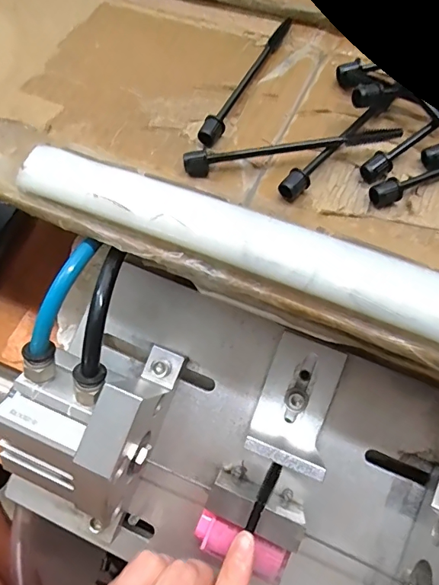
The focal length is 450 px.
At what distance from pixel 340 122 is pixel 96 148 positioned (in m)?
0.124

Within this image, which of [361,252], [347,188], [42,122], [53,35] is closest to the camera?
[361,252]

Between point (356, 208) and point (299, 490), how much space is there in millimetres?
157

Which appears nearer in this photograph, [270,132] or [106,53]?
[270,132]

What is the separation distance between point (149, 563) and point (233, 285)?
0.128 metres

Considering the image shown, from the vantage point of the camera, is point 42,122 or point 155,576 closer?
point 155,576

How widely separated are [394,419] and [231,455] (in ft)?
0.306

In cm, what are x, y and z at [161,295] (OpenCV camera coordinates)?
(-3.5, 0.2, 27.4)

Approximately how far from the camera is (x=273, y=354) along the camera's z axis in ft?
0.845

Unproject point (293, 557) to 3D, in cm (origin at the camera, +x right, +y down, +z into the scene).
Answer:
(4.1, 14.6, 24.6)

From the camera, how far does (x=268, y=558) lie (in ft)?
0.736

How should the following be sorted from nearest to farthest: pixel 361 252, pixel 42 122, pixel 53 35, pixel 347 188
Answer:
pixel 361 252 → pixel 347 188 → pixel 42 122 → pixel 53 35

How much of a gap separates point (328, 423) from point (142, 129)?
0.189 m

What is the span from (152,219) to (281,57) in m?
0.130

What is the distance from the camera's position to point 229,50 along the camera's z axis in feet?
0.828

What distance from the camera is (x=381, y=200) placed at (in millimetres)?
199

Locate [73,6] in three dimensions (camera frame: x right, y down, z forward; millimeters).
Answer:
(-92, -180, 281)

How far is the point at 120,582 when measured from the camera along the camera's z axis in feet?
0.636

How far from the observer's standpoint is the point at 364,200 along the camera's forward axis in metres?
0.207

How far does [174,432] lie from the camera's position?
261mm

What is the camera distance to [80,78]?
0.827ft

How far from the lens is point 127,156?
22.3 cm

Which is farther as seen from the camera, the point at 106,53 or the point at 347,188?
the point at 106,53
